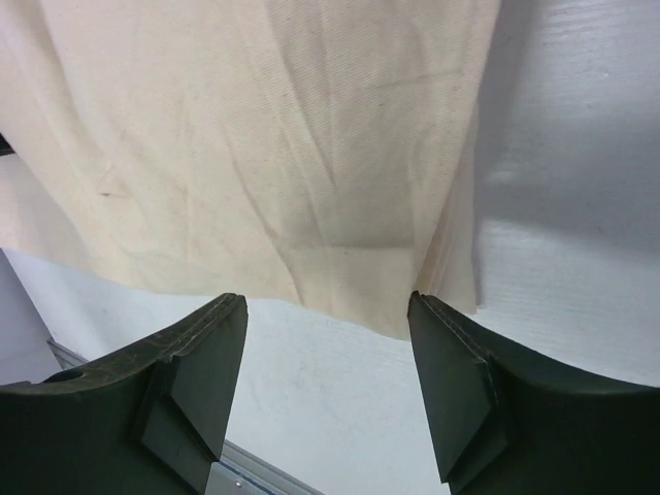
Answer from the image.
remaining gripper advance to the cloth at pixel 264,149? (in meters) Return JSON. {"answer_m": 0.043}
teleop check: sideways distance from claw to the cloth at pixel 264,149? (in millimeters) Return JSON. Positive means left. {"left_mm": 21}
